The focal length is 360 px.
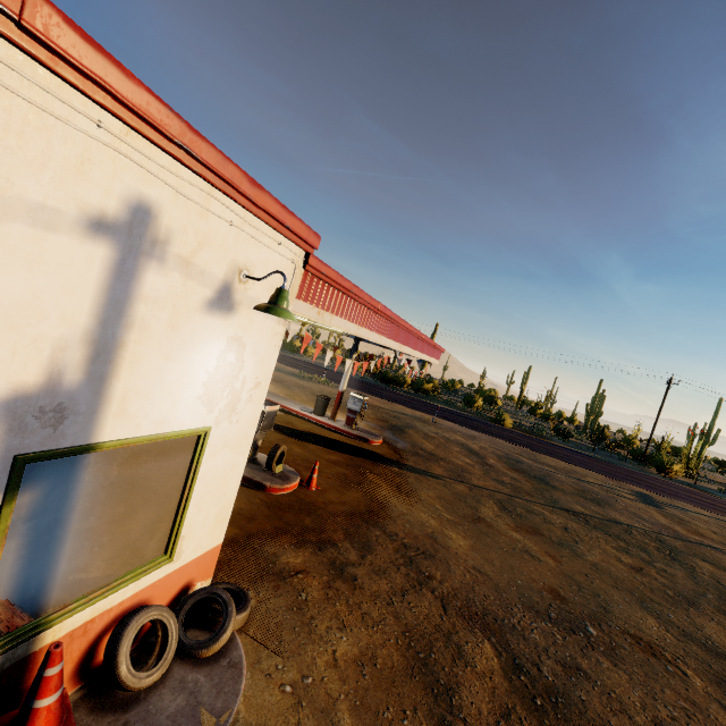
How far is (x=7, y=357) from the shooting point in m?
2.17

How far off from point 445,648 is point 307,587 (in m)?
2.19

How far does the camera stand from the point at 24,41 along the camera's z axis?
180 cm

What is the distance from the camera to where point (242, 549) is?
614 centimetres

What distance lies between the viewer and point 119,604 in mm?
3562

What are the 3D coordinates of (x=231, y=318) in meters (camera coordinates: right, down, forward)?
(-1.37, -0.47, 3.79)

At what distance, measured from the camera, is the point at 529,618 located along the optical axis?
662 cm

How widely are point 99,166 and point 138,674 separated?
440cm

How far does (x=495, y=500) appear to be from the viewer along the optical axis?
41.1ft

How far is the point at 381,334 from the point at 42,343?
662 cm

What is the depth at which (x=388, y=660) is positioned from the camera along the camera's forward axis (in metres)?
4.79

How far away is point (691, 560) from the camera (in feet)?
38.4

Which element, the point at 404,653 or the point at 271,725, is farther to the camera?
the point at 404,653

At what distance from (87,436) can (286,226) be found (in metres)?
2.71

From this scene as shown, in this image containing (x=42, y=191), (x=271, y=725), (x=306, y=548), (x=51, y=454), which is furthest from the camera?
(x=306, y=548)

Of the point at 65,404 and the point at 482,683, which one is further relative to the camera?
the point at 482,683

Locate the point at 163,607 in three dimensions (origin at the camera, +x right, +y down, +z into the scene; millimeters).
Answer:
(-2116, 2598, 3857)

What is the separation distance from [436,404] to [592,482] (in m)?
16.4

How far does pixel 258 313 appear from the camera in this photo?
4.14 metres

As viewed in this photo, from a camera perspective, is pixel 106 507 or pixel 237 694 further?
pixel 237 694

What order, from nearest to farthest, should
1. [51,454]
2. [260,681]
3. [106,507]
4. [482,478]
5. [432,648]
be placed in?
1. [51,454]
2. [106,507]
3. [260,681]
4. [432,648]
5. [482,478]

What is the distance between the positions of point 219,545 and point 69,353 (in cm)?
346

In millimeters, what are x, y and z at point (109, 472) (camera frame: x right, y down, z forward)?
(-2154, 930, 3084)
